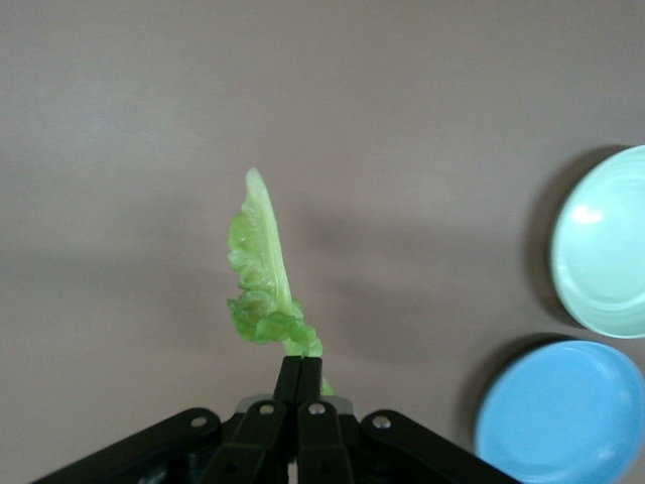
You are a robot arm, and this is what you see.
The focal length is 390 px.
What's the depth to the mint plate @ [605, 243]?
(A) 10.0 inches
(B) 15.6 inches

B

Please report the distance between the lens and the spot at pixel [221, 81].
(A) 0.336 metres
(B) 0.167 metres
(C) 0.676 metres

A

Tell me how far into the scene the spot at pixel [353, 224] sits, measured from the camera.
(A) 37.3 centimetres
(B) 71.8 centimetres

A

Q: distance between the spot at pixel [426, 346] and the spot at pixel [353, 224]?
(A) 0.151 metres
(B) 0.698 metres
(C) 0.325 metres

A

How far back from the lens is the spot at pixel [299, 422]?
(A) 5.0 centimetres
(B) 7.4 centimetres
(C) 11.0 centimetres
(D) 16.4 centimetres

C

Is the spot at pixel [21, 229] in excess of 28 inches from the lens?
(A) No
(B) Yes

A

